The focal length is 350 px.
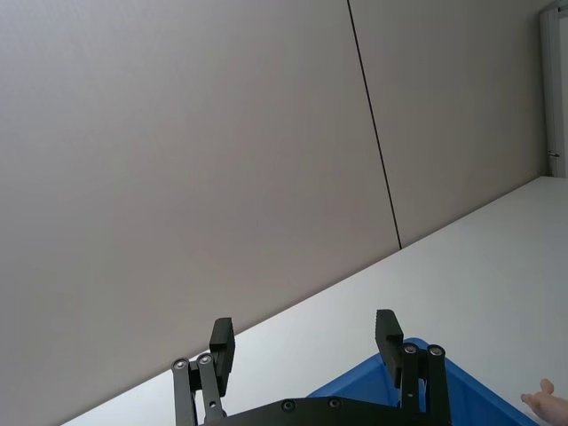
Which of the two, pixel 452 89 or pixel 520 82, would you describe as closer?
pixel 452 89

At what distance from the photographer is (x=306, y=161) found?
22.44 inches

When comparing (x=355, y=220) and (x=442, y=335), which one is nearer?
(x=442, y=335)

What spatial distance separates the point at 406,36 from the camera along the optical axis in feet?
1.98

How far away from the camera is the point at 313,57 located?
54.6 centimetres

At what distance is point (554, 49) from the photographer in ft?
2.32

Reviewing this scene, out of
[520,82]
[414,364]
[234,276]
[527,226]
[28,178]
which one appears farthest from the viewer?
[520,82]

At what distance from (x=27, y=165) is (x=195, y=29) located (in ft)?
0.90

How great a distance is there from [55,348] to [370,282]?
48.1 centimetres

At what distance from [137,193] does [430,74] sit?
54.6cm

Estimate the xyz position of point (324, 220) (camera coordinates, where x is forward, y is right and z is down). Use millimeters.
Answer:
(601, 66, 22)

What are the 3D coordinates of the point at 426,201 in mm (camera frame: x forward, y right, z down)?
(689, 278, -12)

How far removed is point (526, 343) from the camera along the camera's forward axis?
0.41 meters

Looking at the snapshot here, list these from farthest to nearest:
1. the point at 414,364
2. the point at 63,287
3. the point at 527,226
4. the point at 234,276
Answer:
the point at 527,226, the point at 234,276, the point at 63,287, the point at 414,364

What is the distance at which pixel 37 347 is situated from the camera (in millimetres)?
456

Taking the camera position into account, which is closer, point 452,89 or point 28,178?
point 28,178

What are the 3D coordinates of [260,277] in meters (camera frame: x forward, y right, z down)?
(0.572, -0.041, 0.113)

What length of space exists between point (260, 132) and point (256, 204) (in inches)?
4.35

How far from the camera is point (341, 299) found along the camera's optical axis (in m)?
0.58

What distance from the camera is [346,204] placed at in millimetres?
614

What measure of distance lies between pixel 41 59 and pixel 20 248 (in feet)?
0.76

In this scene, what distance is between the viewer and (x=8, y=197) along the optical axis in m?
0.42

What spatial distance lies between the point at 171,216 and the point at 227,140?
13.6 centimetres
